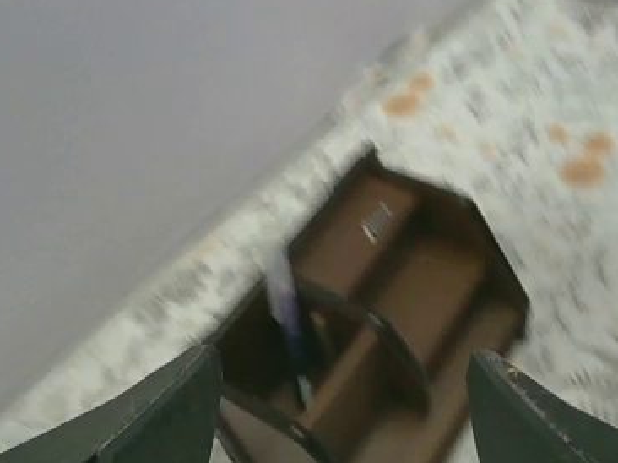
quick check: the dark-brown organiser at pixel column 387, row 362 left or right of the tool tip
right
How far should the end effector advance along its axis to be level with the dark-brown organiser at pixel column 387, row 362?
roughly 13.4 cm
